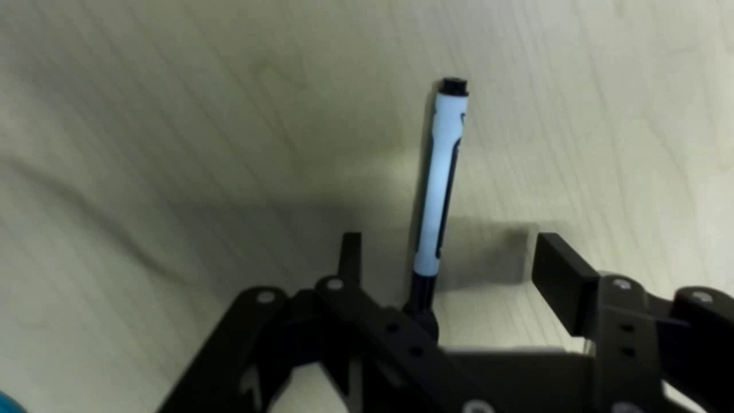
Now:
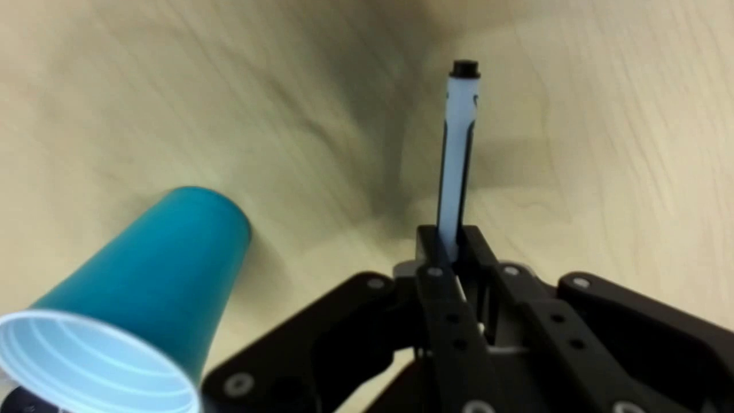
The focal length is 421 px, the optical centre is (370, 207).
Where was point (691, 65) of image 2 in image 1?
[593, 254]
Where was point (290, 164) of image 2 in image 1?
[118, 346]
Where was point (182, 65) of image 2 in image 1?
out of view
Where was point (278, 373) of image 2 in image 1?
on the gripper
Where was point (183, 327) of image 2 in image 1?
out of view
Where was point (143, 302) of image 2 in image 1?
out of view
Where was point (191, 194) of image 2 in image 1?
out of view
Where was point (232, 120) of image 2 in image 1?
[27, 287]
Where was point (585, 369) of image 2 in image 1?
on the gripper
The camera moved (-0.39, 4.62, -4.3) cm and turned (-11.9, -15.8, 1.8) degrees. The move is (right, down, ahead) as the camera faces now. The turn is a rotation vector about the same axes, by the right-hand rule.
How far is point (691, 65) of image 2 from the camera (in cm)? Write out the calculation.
In image 1: (593, 254)
Lens distortion: small
Corrected for the turn = (593, 254) rotated by (11.9, 15.8, -1.8) degrees = (773, 156)
Shift in y = 156 - 65 = 91 px
Pixels from centre = 156 - 207 = -51 px
Depth = (focal length * move down - pixels from centre * move ahead) / shift = (421 * 4.62 - (-51) * (-4.3)) / 91 = (1945.02 - 219.3) / 91 = 1725.72 / 91 = 19.0 cm
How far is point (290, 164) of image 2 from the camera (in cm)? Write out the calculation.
In image 1: (118, 346)
Lens distortion: small
Corrected for the turn = (118, 346) rotated by (11.9, 15.8, -1.8) degrees = (266, 249)
Shift in y = 249 - 164 = 85 px
Pixels from centre = 249 - 207 = 42 px
Depth = (focal length * move down - pixels from centre * move ahead) / shift = (421 * 4.62 - 42 * (-4.3)) / 85 = (1945.02 - (-180.6)) / 85 = 2125.62 / 85 = 25.0 cm
